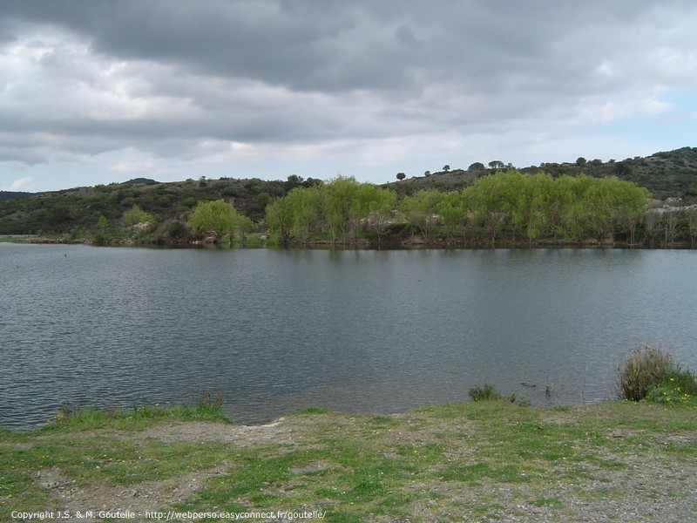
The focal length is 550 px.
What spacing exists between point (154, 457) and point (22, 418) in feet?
24.9

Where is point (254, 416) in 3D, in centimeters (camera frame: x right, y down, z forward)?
(-305, 504, 1788)

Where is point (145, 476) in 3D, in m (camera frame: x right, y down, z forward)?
(-3.98, 4.22, 10.77)

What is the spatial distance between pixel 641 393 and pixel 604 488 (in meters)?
9.66

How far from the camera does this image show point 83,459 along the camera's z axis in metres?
11.9

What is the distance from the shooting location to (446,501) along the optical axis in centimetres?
907

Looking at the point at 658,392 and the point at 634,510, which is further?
the point at 658,392

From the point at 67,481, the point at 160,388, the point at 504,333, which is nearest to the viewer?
the point at 67,481

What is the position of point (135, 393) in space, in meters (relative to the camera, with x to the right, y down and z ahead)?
(-7.70, 4.77, 19.84)

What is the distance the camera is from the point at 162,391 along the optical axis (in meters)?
20.1

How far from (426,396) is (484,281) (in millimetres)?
34693

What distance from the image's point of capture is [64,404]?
18047 millimetres

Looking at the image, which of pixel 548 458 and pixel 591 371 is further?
pixel 591 371

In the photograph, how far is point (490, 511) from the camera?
8.65 meters

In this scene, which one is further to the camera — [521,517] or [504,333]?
[504,333]

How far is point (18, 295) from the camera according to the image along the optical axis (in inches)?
1726

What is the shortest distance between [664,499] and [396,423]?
7.27m

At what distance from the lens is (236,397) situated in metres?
19.6

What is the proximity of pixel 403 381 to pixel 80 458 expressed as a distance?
1240cm

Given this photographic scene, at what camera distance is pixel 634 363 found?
18391 millimetres

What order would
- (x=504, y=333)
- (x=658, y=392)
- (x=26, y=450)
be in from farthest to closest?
(x=504, y=333) → (x=658, y=392) → (x=26, y=450)

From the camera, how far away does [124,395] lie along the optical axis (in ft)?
64.4

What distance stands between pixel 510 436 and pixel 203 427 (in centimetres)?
826
